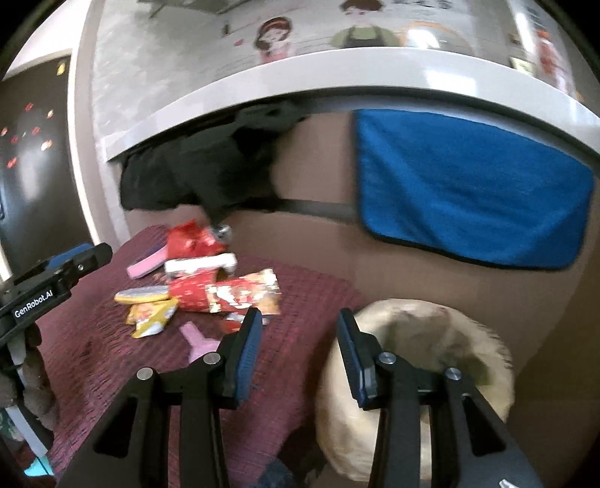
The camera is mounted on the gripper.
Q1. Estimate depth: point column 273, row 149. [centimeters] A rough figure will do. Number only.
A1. 27

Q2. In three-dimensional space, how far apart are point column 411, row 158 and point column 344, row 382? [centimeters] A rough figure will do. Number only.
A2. 25

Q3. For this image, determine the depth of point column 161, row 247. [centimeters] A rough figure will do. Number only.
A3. 43

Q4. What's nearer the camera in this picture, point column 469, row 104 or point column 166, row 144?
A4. point column 469, row 104

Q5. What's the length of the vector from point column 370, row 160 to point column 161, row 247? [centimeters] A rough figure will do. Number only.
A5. 43

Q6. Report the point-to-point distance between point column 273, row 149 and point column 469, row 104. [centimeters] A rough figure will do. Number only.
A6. 25

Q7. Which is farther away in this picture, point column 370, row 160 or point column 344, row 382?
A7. point column 370, row 160

